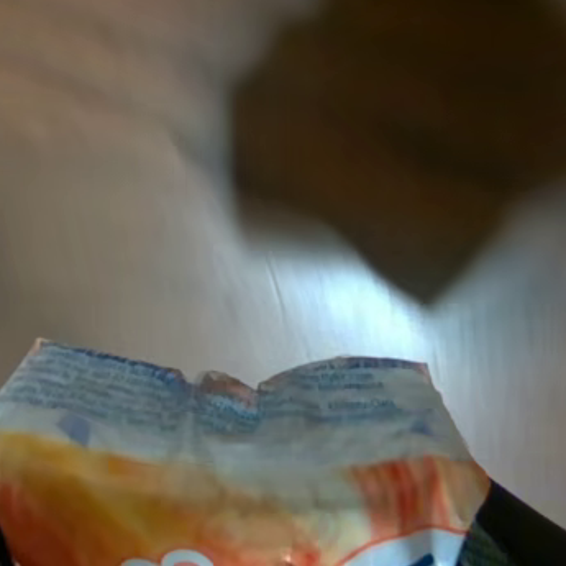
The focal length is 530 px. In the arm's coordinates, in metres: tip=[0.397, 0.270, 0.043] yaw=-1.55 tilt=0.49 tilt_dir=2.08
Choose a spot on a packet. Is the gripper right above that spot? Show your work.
Packet: at (153, 478)
Spot straight below the gripper: (297, 310)
Gap right in the image ≈ 0.003 m
Gap up in the image ≈ 0.028 m, ignoring height (the point only appears below the landing spot because of the viewpoint)
Image right, in the arm's axes = (cos(yaw), sin(yaw)) = (cos(-1.55), sin(-1.55)) = (0.021, -1.000)
Image up, in the arm's axes = (-sin(yaw), cos(yaw)) = (1.000, 0.021)
Move = gap right × image right + gap up × image up = 0.003 × (0.021, -1.000) + 0.028 × (1.000, 0.021) = (0.028, -0.002) m
New position = tip + move = (0.397, 0.270) + (0.028, -0.002) = (0.425, 0.268) m
Distance to move = √(0.028² + (-0.002)²) = 0.028 m
Lined up (within 0.02 m)? 0.028 ≥ 0.02, so no
